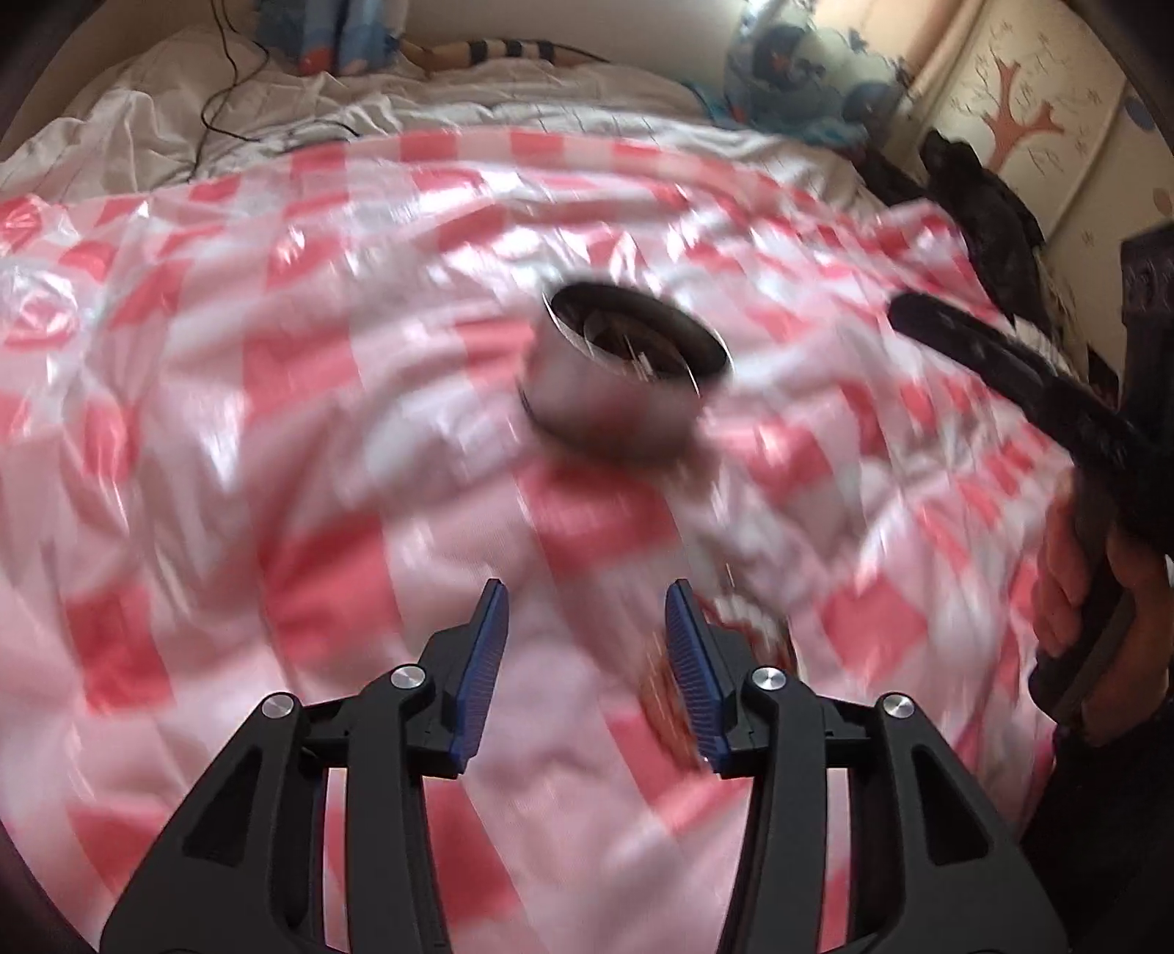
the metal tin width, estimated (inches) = 3.1
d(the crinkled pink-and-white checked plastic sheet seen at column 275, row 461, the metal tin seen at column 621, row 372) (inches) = 5.5
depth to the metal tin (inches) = 6.9
